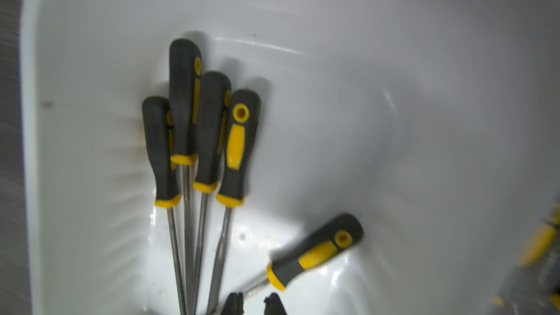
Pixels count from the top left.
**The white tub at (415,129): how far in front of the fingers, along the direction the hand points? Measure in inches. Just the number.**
1.8

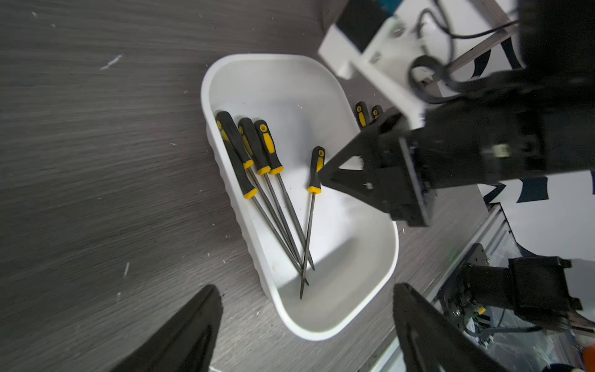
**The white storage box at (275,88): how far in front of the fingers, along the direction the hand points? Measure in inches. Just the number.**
8.3

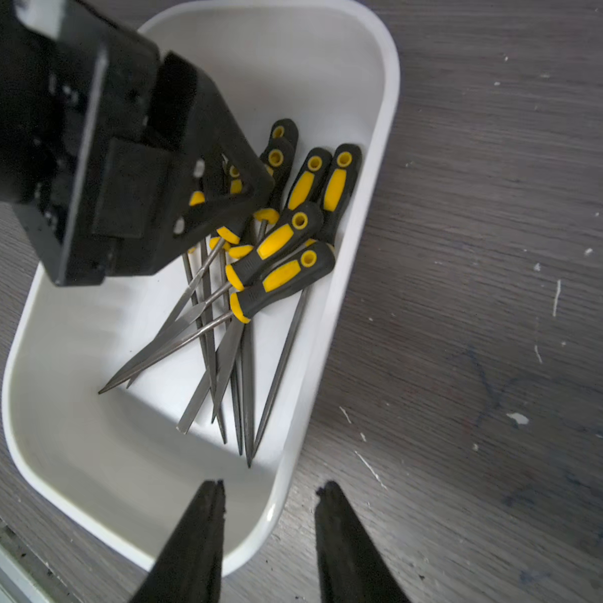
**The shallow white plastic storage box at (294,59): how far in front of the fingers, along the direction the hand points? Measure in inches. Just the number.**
5.9

